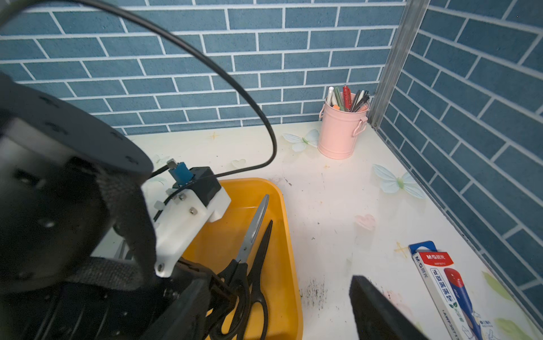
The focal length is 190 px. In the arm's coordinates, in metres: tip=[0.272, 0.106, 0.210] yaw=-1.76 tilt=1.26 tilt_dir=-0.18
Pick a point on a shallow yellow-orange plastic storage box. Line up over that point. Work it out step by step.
Shallow yellow-orange plastic storage box: at (285, 316)
Going straight down, the gripper lands: below the picture
Error right in the picture ≈ 0.008 m
Error up in the picture ≈ 0.027 m
Picture right, in the arm's axes = (cos(yaw), sin(yaw)) = (cos(-1.76), sin(-1.76)) = (-0.188, -0.982)
Picture up, in the arm's axes = (-sin(yaw), cos(yaw)) = (0.982, -0.188)
Move = error right × picture right + error up × picture up = 0.008 × (-0.188, -0.982) + 0.027 × (0.982, -0.188) = (0.025, -0.013) m
Goal = tip + move = (0.272, 0.106) + (0.025, -0.013) = (0.297, 0.093) m
Length of the move = √(0.025² + (-0.013)²) = 0.028 m
Lined up before the move (within 0.02 m)? 0.028 ≥ 0.02, so no
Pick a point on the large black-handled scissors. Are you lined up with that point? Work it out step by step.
Large black-handled scissors: at (234, 278)
Going straight down, the gripper lands: below the picture
Error right in the picture ≈ -0.053 m
Error up in the picture ≈ 0.051 m
Picture right, in the arm's axes = (cos(yaw), sin(yaw)) = (cos(-1.76), sin(-1.76)) = (-0.188, -0.982)
Picture up, in the arm's axes = (-sin(yaw), cos(yaw)) = (0.982, -0.188)
Move = error right × picture right + error up × picture up = -0.053 × (-0.188, -0.982) + 0.051 × (0.982, -0.188) = (0.060, 0.042) m
Goal = tip + move = (0.272, 0.106) + (0.060, 0.042) = (0.332, 0.148) m
Length of the move = √(0.060² + 0.042²) = 0.073 m
Lined up (within 0.02 m)? 0.073 ≥ 0.02, so no
